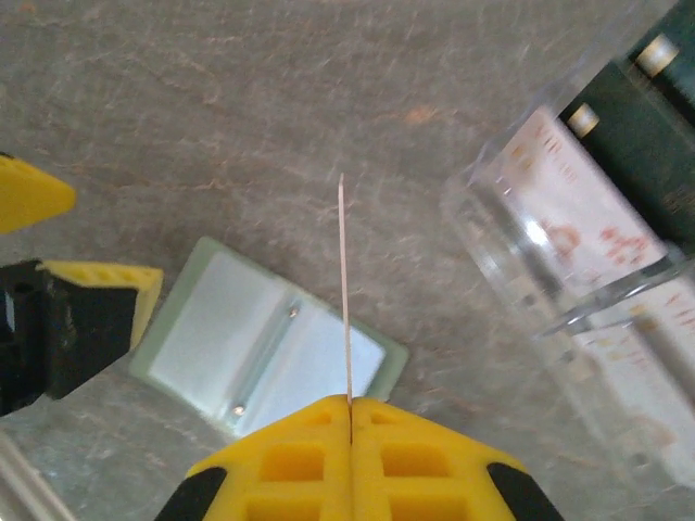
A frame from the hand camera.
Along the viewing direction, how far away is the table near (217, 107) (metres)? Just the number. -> 0.321
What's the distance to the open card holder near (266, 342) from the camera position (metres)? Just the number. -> 0.274
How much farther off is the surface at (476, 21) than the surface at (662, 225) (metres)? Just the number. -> 0.116
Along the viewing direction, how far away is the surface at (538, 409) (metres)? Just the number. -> 0.238
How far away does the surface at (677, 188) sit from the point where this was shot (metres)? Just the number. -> 0.163
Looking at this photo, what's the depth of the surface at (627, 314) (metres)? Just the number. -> 0.195
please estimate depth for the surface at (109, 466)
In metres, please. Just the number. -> 0.288
